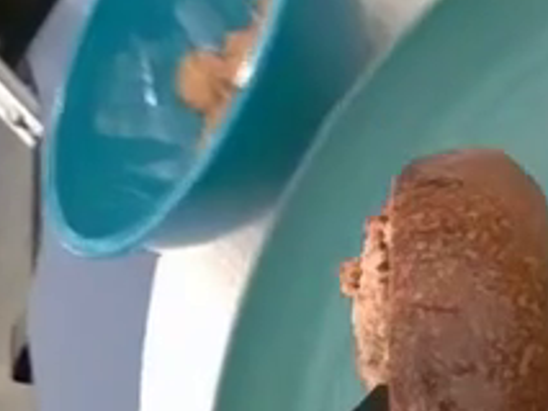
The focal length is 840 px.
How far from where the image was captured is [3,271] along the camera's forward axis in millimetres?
3305

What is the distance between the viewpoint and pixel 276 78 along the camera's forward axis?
0.756ft

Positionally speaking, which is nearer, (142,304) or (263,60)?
(263,60)

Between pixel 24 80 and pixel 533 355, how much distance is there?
594mm

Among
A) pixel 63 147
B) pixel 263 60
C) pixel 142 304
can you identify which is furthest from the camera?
pixel 142 304

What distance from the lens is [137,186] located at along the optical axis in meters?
0.327

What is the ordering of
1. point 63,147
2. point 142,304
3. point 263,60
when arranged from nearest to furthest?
point 263,60 → point 63,147 → point 142,304

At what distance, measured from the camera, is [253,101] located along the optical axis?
227 millimetres

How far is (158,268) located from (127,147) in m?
0.062

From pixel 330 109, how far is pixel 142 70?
0.402 feet

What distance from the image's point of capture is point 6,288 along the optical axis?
3218mm

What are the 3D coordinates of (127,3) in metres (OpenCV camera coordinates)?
(-0.056, -0.078, 0.343)

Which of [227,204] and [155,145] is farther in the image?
[155,145]

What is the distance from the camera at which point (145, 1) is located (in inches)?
13.52

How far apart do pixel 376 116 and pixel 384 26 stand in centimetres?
7.5

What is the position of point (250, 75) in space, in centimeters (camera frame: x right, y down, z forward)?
(-0.5, -3.4, 22.4)

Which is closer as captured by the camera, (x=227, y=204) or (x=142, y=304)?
(x=227, y=204)

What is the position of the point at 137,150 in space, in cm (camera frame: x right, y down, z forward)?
(-5.2, -2.1, 33.8)

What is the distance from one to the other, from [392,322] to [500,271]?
1.2 centimetres

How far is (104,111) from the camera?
0.342 m

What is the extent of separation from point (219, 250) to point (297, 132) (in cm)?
10.0

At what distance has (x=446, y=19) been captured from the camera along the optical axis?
0.700 feet

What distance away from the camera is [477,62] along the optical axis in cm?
21.5
